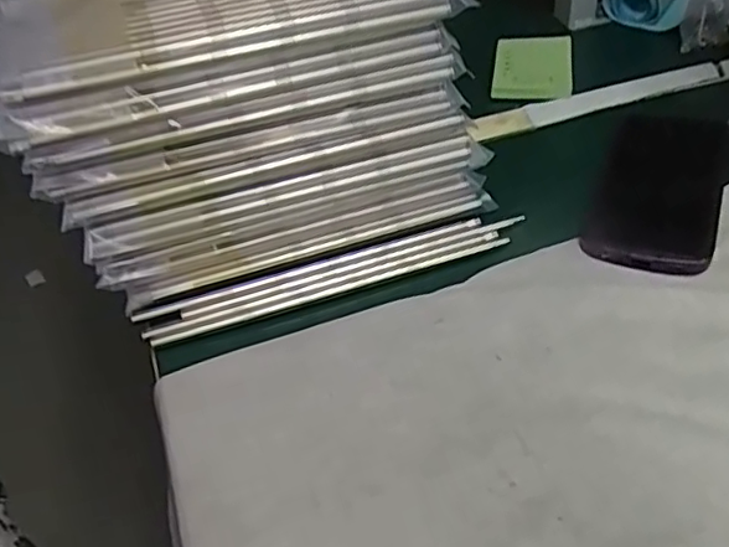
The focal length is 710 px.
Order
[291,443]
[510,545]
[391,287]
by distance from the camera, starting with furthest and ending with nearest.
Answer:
[391,287] > [291,443] > [510,545]

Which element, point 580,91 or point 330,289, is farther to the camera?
point 580,91

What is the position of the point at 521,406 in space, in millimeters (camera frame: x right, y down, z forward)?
(82, 69, 367)

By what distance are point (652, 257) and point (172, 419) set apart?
29.6 cm

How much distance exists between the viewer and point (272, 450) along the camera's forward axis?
36.0 cm

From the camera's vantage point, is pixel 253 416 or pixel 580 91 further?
pixel 580 91

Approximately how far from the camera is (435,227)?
1.556 ft

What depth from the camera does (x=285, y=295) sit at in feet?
1.455

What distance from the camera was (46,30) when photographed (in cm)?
36.7

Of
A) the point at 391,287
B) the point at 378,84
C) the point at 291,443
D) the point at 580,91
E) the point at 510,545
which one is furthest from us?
the point at 580,91

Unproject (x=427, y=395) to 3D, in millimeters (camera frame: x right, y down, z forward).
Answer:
(34, 65, 379)

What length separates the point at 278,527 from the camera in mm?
332

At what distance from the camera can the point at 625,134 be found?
547 millimetres

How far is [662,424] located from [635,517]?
2.17 inches

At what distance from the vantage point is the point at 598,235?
45.7 centimetres

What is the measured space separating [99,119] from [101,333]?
24.8 cm

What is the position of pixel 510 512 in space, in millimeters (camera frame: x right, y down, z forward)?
(67, 111, 326)

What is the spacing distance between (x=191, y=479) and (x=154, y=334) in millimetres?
105

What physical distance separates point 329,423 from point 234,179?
15.0cm

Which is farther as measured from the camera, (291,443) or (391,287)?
(391,287)

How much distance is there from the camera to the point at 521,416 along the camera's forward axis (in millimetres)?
363

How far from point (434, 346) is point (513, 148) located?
213 millimetres

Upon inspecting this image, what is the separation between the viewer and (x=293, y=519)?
0.334 meters
